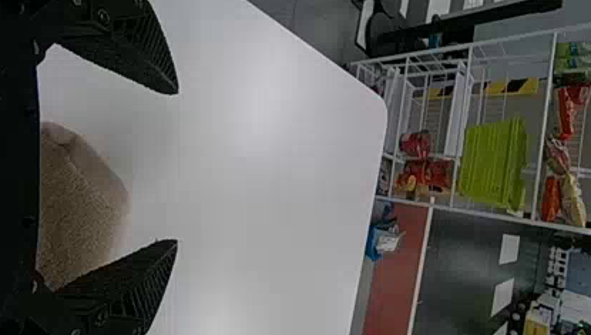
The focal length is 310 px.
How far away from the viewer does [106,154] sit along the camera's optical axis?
0.746 ft

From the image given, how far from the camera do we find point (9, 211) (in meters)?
0.094

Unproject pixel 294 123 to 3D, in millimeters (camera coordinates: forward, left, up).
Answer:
(360, 2, 52)

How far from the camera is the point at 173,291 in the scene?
0.275 metres

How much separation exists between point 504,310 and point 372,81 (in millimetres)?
6764

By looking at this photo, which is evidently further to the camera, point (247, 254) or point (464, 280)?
point (464, 280)

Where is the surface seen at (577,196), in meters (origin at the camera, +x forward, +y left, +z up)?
(1.008, -0.937, -0.095)

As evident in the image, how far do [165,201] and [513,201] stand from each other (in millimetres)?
1338

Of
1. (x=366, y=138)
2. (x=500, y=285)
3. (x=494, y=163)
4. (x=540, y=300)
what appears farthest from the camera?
(x=540, y=300)

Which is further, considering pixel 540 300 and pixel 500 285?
pixel 540 300

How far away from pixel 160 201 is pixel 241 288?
0.135 meters

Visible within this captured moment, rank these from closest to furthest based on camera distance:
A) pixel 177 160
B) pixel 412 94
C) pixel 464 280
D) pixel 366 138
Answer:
1. pixel 177 160
2. pixel 366 138
3. pixel 412 94
4. pixel 464 280

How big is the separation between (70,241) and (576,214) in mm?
1342

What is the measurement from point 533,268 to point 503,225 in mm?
4917

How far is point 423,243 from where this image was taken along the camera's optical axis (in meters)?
2.812

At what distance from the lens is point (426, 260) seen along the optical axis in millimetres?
2915

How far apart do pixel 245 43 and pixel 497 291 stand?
683.8 centimetres

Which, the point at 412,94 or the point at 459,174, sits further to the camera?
the point at 412,94

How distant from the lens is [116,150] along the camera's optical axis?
0.232m

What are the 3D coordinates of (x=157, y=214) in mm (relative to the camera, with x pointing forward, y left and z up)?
(259, 116, -40)

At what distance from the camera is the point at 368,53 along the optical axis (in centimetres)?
185.8

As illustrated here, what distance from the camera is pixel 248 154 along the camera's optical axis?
0.319 meters

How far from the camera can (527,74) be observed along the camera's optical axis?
164.9 centimetres
